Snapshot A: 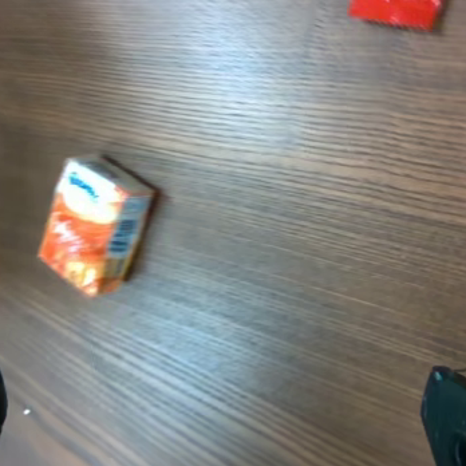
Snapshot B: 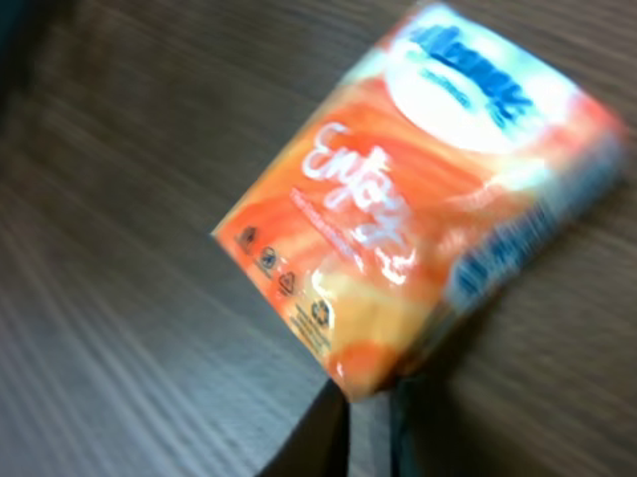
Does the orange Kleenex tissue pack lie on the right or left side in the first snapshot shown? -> left
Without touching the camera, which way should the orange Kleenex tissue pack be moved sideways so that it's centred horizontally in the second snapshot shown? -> left
